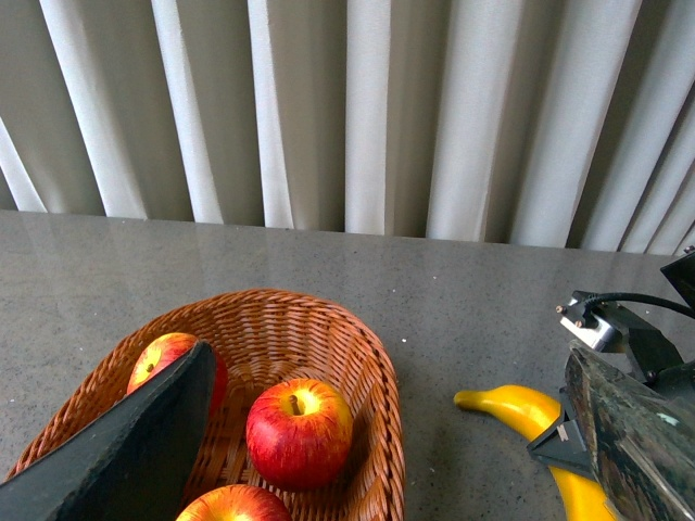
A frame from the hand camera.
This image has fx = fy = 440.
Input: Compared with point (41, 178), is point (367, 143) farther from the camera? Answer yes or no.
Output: No
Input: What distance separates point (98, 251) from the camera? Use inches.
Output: 25.5 in
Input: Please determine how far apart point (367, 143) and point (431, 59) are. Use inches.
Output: 5.4 in
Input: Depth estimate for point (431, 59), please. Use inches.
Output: 22.6 in
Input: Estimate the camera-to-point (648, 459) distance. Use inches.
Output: 2.9 in
